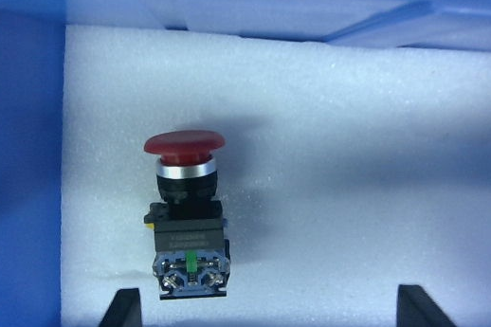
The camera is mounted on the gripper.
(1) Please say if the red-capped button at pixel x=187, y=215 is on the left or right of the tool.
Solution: left
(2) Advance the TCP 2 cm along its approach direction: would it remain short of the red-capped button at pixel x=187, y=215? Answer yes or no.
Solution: yes
